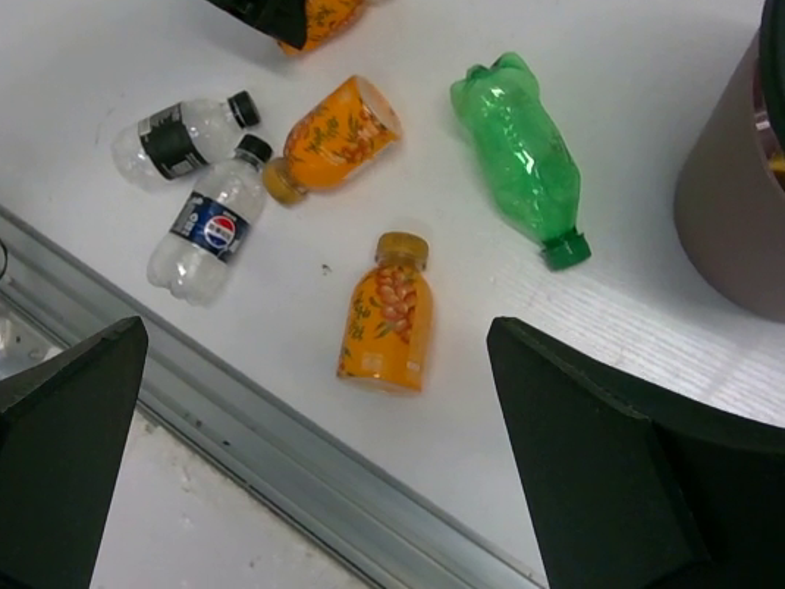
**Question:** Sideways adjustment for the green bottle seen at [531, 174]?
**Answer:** 150mm to the right.

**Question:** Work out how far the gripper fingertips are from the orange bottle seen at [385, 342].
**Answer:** About 259mm.

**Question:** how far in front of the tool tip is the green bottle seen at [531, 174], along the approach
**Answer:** About 220mm.

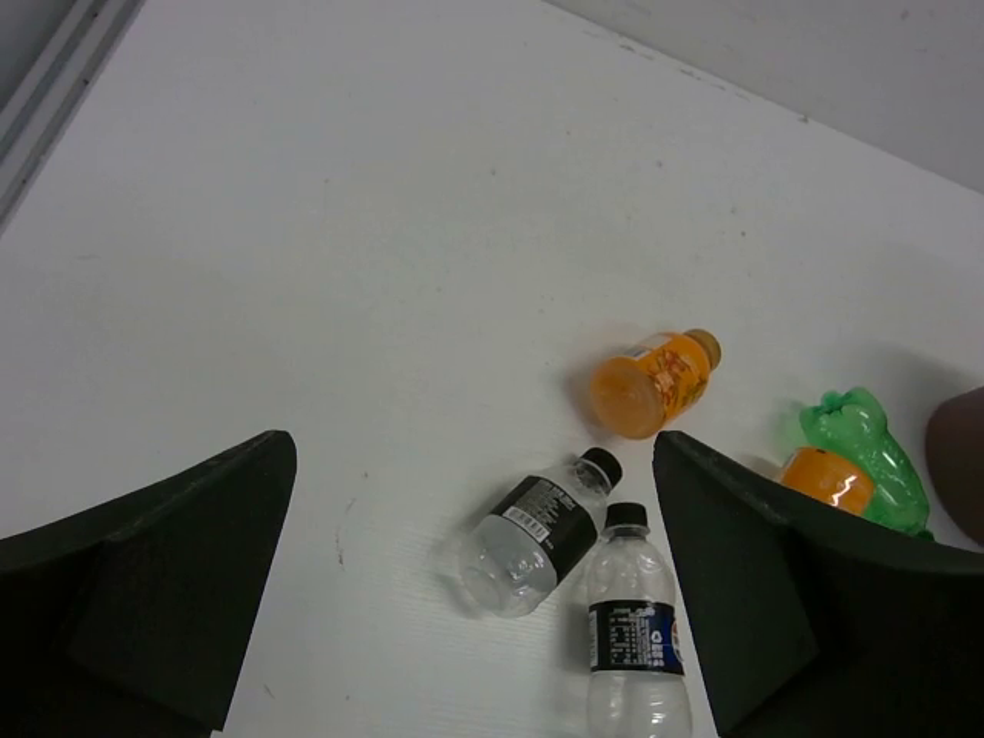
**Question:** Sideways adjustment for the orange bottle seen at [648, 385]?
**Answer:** 108mm to the right.

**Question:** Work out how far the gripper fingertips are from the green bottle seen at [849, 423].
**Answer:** About 432mm.

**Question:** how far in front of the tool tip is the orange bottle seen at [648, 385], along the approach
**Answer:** About 170mm.

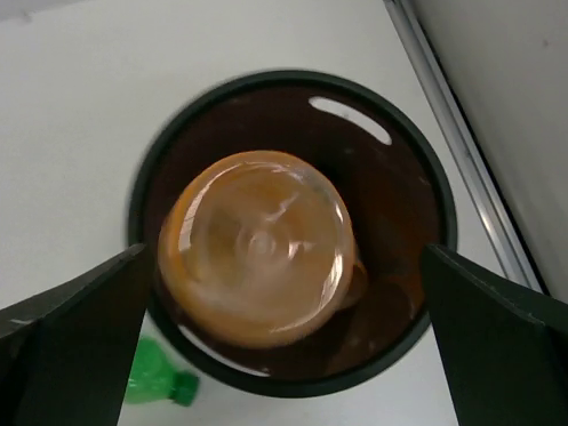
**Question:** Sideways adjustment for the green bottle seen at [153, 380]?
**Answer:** 127mm to the left.

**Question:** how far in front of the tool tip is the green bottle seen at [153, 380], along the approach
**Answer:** About 63mm.

